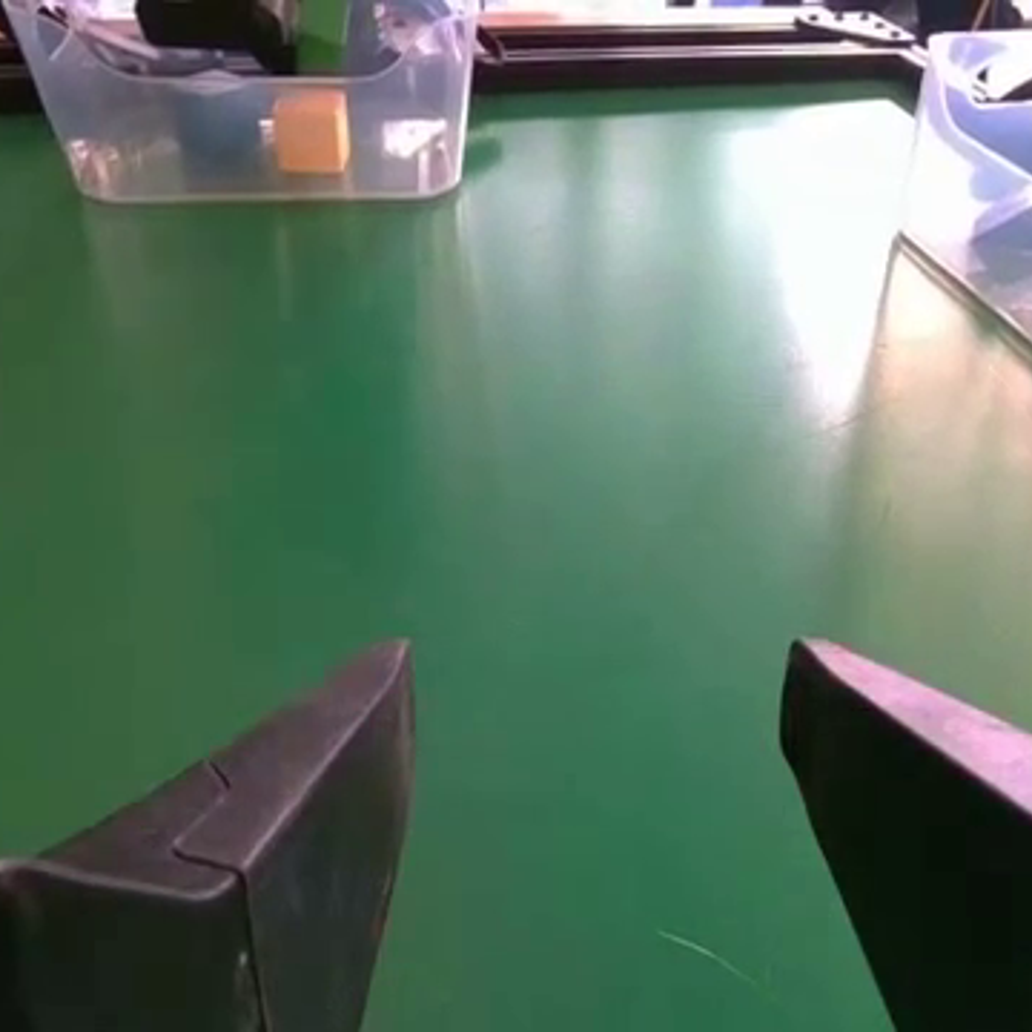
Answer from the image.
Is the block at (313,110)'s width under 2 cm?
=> No.
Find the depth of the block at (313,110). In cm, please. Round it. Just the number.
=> 42
